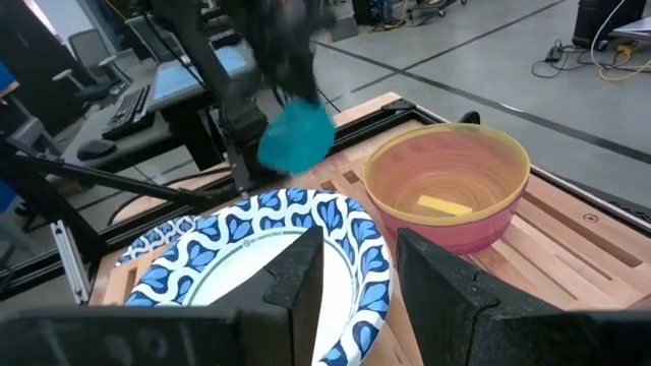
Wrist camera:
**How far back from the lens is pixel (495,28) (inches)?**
135.4in

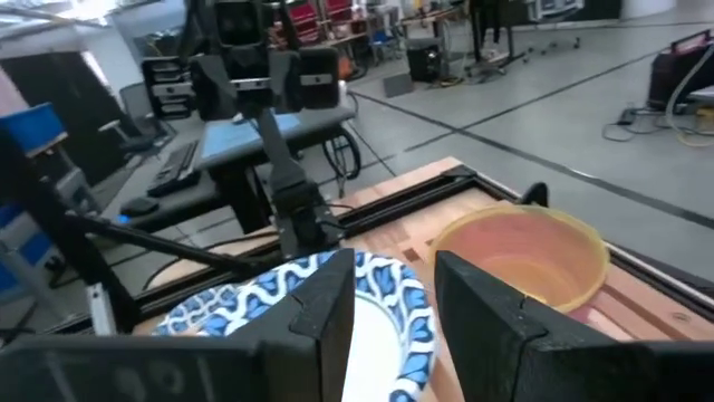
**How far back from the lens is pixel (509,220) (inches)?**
12.0in

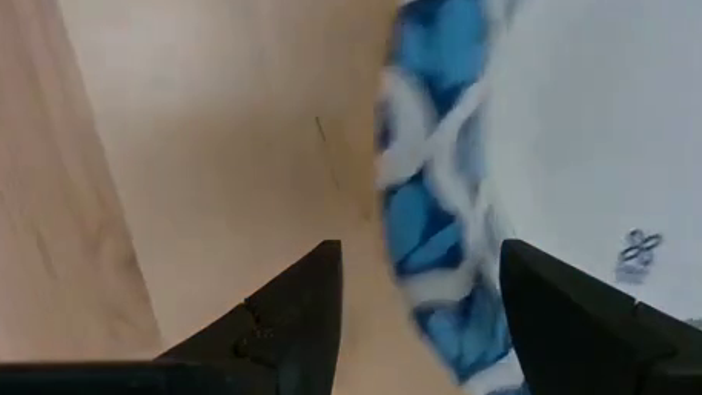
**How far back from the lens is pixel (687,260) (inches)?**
5.1in

